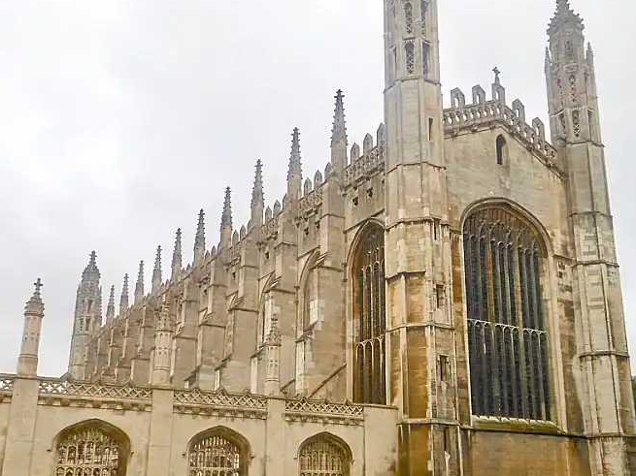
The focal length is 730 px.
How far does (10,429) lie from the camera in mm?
20259

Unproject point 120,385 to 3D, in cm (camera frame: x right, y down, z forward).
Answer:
(-613, 459, 2264)

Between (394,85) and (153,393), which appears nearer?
(153,393)

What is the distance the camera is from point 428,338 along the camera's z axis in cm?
2768

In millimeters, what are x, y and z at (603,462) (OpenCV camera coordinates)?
(12332, 9727, 31252)

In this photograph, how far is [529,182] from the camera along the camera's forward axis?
35346 mm

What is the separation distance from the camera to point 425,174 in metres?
30.4

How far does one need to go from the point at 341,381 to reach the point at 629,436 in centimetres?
1277

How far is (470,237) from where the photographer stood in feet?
107

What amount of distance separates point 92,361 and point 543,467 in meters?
53.9

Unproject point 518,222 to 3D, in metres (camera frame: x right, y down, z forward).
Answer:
(9.50, -0.73, 34.62)

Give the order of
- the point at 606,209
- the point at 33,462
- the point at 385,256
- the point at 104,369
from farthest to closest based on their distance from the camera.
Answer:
the point at 104,369 → the point at 606,209 → the point at 385,256 → the point at 33,462

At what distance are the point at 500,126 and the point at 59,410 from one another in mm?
23683

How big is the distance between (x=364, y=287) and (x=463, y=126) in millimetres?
8686

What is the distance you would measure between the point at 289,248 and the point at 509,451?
15838mm

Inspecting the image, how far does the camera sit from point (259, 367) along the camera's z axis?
35.3 metres

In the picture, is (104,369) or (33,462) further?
(104,369)

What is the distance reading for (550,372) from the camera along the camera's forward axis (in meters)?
32.9

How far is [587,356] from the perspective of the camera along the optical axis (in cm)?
3313

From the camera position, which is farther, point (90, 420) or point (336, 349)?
point (336, 349)

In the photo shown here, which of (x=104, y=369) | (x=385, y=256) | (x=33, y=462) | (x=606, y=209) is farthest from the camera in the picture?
(x=104, y=369)

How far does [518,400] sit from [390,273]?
8.19 m

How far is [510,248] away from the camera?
111 ft
